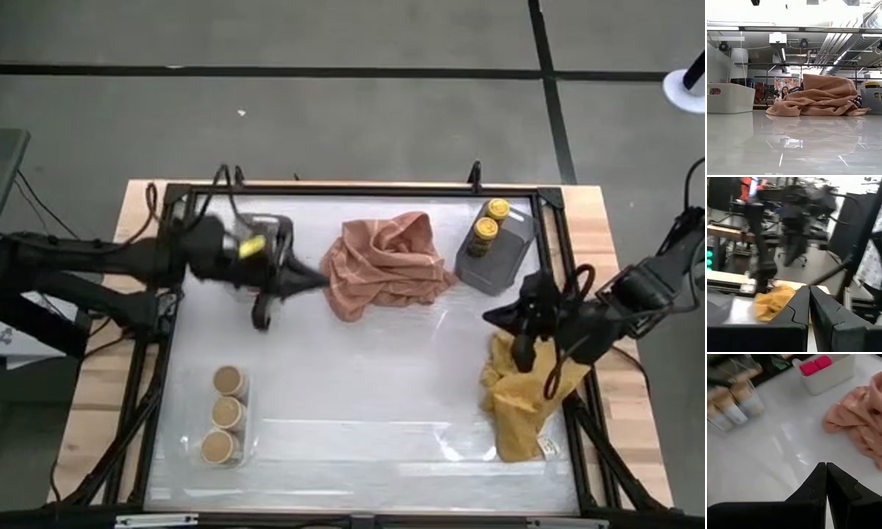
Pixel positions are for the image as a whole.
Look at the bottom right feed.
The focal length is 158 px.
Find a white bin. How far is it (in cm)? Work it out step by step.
Position in the image: (830, 376)
Edge pixels: (801, 377), (853, 369)
Size in pixels = sqrt((853 - 801)**2 + (377 - 369)**2) = 53 px
Actual size ~ 18.1 cm
Distance = focal length * actual size / size in pixels = 158 * 18.1 / 53 = 54.0 cm
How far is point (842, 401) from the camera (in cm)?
46.0
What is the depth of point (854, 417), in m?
0.396
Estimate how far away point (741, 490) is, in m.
0.423
